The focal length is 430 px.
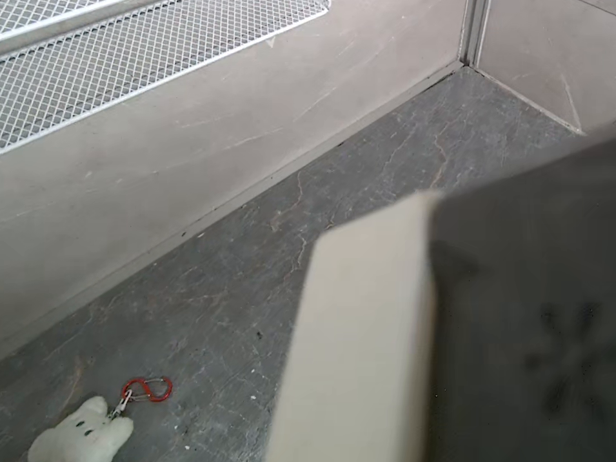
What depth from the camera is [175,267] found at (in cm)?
63.9

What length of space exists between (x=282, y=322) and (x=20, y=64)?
0.362 metres

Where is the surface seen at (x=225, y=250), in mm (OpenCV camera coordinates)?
(-106, 19, 645)

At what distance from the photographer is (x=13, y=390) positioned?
22.82 inches

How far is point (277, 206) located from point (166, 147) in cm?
17.0

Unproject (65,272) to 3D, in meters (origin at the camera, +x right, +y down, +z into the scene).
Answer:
(-0.292, 0.040, 0.628)

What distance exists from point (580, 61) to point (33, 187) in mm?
808

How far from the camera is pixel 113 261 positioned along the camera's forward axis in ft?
2.164

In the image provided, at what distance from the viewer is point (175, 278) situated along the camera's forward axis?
2.064 feet

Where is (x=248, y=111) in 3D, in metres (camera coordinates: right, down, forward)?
(-0.081, -0.162, 0.626)

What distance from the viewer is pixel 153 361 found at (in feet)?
1.882

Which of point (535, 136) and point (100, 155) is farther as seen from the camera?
point (535, 136)

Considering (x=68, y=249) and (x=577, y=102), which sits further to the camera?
(x=577, y=102)

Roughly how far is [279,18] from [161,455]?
43.5cm

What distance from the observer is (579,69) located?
26.31 inches

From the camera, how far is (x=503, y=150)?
68.5 centimetres

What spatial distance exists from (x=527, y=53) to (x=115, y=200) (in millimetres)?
723

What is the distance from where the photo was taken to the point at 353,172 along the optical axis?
694 mm

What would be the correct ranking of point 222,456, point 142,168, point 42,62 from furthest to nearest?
point 142,168
point 222,456
point 42,62

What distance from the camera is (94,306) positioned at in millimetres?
624

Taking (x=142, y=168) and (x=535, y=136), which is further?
(x=535, y=136)

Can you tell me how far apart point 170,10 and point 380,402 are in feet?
1.605

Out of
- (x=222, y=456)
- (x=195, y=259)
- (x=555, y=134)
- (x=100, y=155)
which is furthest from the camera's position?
(x=555, y=134)
